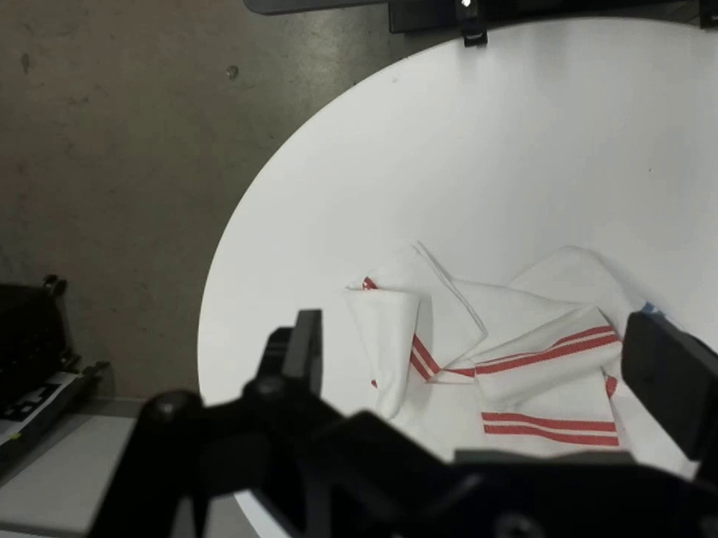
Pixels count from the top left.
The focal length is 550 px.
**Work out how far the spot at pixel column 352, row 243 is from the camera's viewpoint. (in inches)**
About 27.0 in.

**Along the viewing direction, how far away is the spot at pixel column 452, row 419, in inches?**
About 25.6 in.

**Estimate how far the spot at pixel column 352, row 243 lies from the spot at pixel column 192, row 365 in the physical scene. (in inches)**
About 55.3 in.

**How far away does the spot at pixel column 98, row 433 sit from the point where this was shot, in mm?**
About 1784 mm.

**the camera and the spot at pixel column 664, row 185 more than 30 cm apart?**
Yes.

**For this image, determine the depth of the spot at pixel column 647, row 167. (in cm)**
About 57.0 cm.

